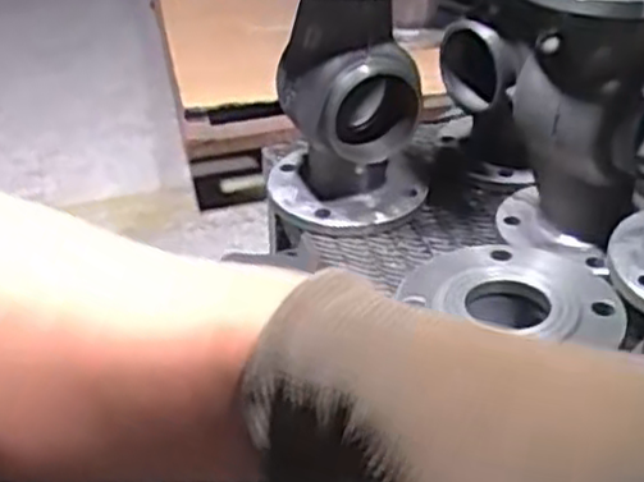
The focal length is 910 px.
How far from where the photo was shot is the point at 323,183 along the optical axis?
1.002 m

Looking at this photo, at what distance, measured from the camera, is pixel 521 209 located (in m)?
0.974

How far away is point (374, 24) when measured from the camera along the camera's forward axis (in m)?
0.872

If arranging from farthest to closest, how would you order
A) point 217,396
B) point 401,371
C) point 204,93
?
point 204,93
point 217,396
point 401,371

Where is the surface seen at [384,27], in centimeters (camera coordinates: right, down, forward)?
(6.2, -21.0, 88.5)

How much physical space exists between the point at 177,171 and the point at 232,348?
1.366 m

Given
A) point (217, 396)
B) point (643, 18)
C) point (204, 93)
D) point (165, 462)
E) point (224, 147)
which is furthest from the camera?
point (204, 93)

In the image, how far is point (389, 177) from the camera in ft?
3.218

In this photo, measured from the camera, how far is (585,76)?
85.2 cm

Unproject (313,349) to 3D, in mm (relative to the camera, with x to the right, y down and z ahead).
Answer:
(-2, 29, 242)

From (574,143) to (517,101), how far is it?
0.413 ft

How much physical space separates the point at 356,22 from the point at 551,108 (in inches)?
8.03

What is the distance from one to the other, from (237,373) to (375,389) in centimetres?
4.3

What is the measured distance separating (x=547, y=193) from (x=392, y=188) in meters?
0.167

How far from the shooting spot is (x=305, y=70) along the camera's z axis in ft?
2.890

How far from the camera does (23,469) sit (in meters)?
0.306

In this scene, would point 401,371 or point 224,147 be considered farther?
point 224,147

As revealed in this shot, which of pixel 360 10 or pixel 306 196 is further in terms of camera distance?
pixel 306 196

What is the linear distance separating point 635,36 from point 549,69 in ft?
0.366

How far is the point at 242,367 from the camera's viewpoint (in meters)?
0.253

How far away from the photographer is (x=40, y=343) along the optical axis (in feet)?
0.945

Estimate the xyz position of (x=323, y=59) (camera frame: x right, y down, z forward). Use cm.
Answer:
(0.1, -18.8, 93.4)
